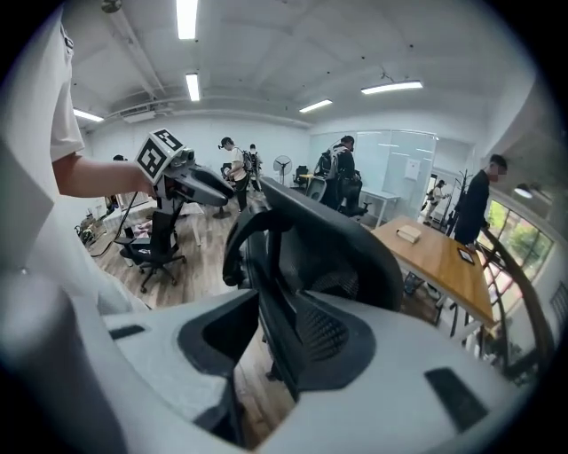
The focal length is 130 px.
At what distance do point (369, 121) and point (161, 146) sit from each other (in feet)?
15.45

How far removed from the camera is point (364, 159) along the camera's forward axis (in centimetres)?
323.2

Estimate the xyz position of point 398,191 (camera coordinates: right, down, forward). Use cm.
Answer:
(300.9, -86.7, 262.5)

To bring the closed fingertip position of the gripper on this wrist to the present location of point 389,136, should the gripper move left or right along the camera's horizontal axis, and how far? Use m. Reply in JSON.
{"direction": "right", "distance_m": 2.841}

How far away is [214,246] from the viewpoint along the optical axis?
6.025 ft

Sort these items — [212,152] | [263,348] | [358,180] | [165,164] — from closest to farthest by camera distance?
1. [165,164]
2. [263,348]
3. [358,180]
4. [212,152]

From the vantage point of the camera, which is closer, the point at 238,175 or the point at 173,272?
the point at 173,272

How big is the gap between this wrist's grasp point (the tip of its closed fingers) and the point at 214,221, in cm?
280.8

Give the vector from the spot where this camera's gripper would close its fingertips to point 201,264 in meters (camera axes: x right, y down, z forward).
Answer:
(-0.927, 0.413, 1.373)

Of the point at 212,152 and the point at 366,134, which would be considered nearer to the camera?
the point at 366,134

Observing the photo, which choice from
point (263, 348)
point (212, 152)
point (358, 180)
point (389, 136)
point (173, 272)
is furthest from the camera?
point (212, 152)

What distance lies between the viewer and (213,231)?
2215 mm

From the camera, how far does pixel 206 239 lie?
197.9cm

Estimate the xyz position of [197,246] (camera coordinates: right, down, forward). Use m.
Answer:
(-1.183, 0.288, 1.805)

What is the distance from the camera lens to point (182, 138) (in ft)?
10.29

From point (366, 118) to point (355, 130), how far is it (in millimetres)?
492

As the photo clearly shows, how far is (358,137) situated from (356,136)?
3.14 inches

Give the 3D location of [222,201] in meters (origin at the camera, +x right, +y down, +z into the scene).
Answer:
(-0.103, -0.047, 0.238)

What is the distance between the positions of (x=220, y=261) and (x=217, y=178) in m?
1.53

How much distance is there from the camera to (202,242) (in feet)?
6.22

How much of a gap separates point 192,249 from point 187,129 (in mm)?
3872

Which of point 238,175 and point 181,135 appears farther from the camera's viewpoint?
point 181,135

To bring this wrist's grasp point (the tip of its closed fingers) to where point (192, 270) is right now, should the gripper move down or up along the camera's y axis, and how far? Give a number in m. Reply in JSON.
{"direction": "down", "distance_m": 0.466}

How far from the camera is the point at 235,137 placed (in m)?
3.86

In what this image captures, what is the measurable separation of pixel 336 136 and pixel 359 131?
883 millimetres

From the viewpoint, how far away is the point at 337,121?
3586 mm

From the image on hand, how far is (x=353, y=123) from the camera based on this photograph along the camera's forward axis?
3.16 meters
